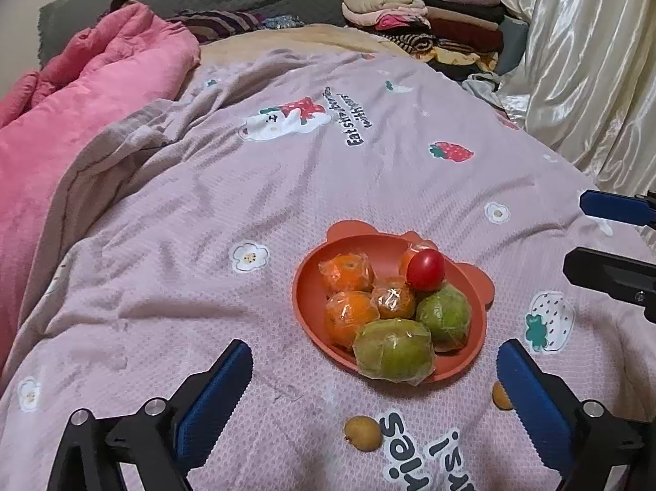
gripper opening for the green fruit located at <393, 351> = 5.0 cm
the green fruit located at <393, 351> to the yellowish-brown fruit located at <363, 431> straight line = 5.8 cm
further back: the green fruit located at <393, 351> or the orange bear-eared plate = the orange bear-eared plate
